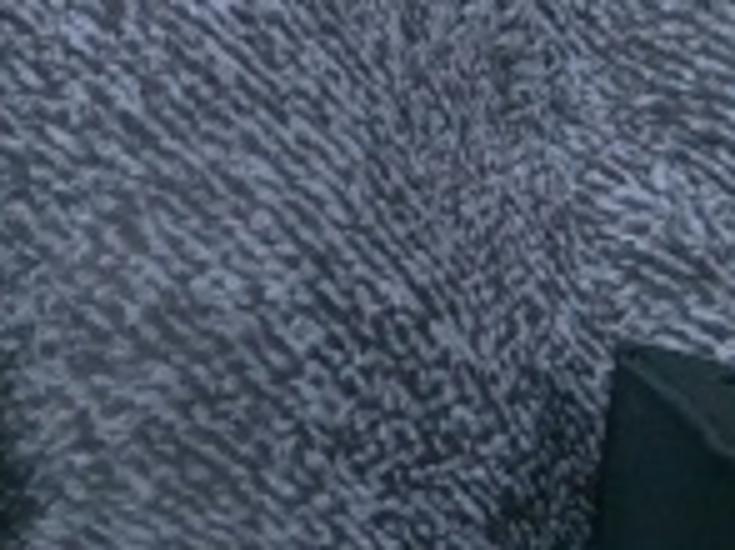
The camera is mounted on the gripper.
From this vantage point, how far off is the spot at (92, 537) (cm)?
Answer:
around 8.5 cm
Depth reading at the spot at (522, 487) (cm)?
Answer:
around 9.8 cm
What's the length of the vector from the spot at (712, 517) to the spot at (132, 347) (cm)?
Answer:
around 4.8 cm
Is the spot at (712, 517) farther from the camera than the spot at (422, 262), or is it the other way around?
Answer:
the spot at (422, 262)
